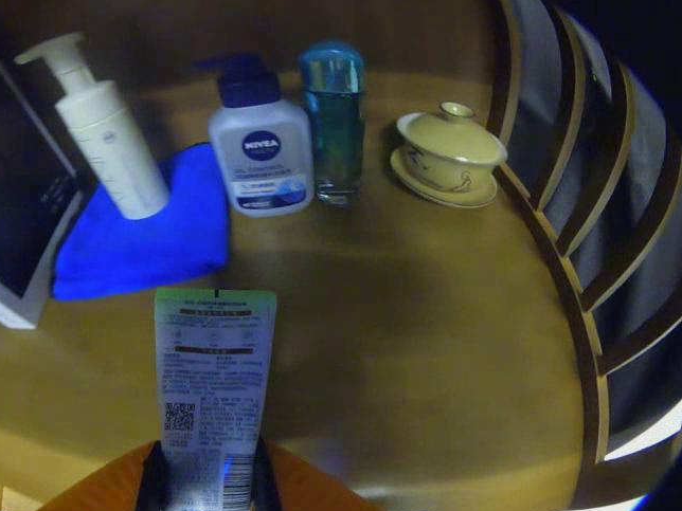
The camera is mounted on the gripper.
the surface at <104, 137> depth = 0.17 meters
the surface at <459, 473> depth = 0.14 meters
the surface at <93, 484> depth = 0.06 meters
the surface at <115, 469> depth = 0.08 meters
the surface at <265, 296> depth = 0.11 meters
